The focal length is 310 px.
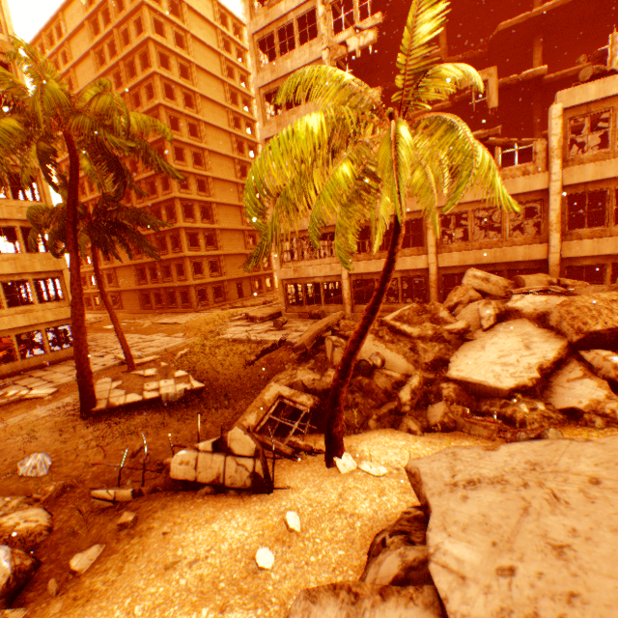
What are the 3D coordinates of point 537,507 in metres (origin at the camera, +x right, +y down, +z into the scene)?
(2.06, 1.79, 2.79)

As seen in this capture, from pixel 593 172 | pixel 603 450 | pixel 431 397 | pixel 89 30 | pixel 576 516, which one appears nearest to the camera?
pixel 576 516

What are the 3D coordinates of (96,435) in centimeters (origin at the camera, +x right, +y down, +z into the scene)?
(-605, 361, 877)

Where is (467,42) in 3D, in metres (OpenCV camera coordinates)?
(11.44, -19.23, 22.25)

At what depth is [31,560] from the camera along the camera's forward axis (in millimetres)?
4859

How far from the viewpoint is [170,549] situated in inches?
177

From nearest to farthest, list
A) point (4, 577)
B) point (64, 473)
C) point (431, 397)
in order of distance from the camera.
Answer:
point (4, 577)
point (64, 473)
point (431, 397)

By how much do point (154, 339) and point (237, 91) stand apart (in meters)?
35.7

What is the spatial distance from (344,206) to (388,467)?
18.4ft

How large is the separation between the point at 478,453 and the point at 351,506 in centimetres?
243

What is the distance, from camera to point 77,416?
10734 millimetres

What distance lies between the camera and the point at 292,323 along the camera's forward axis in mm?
19328

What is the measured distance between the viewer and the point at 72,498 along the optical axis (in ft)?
21.6

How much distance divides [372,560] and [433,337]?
26.6 ft

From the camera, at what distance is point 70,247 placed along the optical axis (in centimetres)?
1084

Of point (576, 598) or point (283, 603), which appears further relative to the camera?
point (283, 603)

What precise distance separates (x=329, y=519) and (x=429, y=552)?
2.49 m

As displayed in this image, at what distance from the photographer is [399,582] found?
3.03m

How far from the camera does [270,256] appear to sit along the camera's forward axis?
152 feet

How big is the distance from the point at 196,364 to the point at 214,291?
2691 centimetres

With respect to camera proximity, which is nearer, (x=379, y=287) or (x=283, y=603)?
(x=283, y=603)

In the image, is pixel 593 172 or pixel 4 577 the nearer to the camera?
pixel 4 577

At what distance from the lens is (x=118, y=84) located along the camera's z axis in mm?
34531
